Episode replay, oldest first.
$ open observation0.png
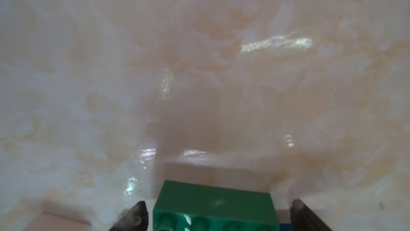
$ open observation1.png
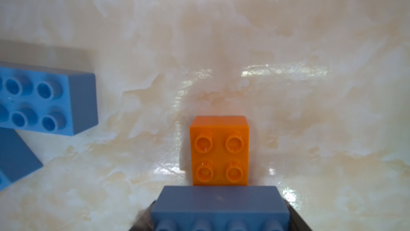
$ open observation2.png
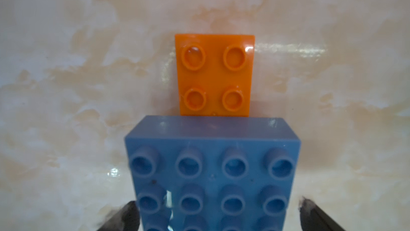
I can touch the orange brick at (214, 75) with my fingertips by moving 0.0 inches to the left, 2.7 inches up and 0.5 inches forward.
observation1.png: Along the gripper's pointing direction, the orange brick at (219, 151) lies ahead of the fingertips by 0.5 inches.
